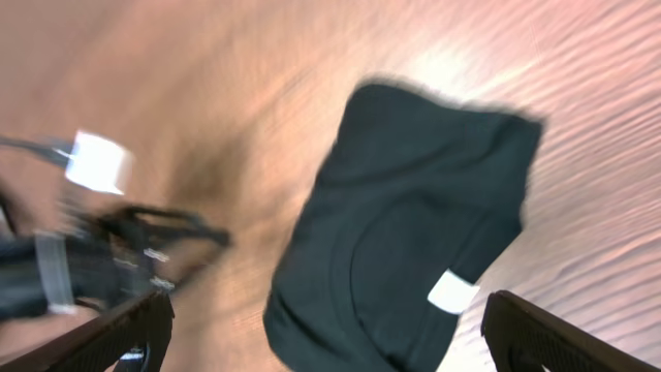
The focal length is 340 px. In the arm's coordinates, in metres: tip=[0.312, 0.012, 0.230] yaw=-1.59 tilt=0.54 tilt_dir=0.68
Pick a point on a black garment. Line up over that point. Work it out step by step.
Black garment: pixel (409, 216)
Going straight down, the gripper lands at: (416, 220)
Offset right in the picture ≈ -0.006 m
Offset up in the picture ≈ 0.003 m
Picture right, in the arm's axes = (cos(yaw), sin(yaw)) = (cos(-1.59), sin(-1.59)) = (-0.019, -1.000)
Picture up, in the arm's axes = (-sin(yaw), cos(yaw)) = (1.000, -0.019)
Move = offset right × picture right + offset up × picture up = -0.006 × (-0.019, -1.000) + 0.003 × (1.000, -0.019) = (0.003, 0.006) m
New position = tip + move = (0.312, 0.012) + (0.003, 0.006) = (0.315, 0.018) m
Distance to move = √(0.003² + 0.006²) = 0.007 m
Lined up to begin with (within 0.02 m)? 0.007 < 0.02, so yes
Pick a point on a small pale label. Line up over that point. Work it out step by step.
Small pale label: pixel (452, 292)
Going straight down, the gripper lands at: (416, 220)
Offset right in the picture ≈ 0.031 m
Offset up in the picture ≈ -0.060 m
Picture right, in the arm's axes = (cos(yaw), sin(yaw)) = (cos(-1.59), sin(-1.59)) = (-0.019, -1.000)
Picture up, in the arm's axes = (-sin(yaw), cos(yaw)) = (1.000, -0.019)
Move = offset right × picture right + offset up × picture up = 0.031 × (-0.019, -1.000) + (-0.060) × (1.000, -0.019) = (-0.061, -0.030) m
New position = tip + move = (0.312, 0.012) + (-0.061, -0.030) = (0.251, -0.018) m
Distance to move = √((-0.061)² + (-0.030)²) = 0.068 m
Lined up to begin with (within 0.02 m)? 0.068 ≥ 0.02, so no
